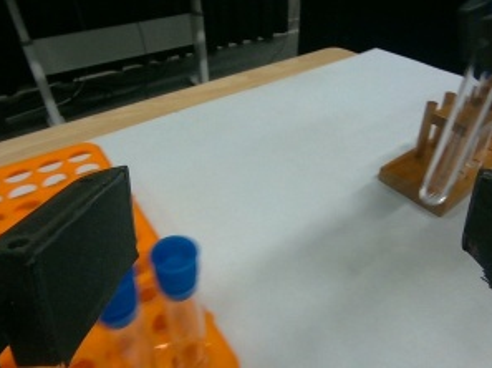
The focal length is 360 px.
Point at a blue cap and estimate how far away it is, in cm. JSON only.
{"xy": [173, 254], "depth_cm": 12.1}
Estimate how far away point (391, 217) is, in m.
0.306
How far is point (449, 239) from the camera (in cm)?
28.7
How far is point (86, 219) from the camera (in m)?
0.070
